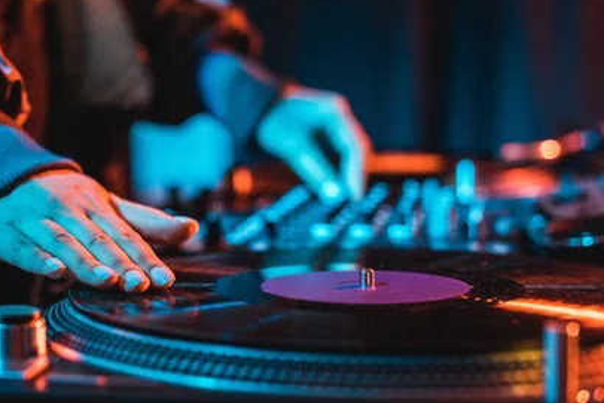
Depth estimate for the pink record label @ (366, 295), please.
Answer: Looks like 0.698 m.
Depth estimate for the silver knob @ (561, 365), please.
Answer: Looks like 0.547 m.
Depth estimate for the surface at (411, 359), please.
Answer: Looks like 0.582 m.
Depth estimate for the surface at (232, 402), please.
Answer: Looks like 0.561 m.
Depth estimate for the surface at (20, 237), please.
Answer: Looks like 0.708 m.
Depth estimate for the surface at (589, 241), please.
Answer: Looks like 0.844 m.
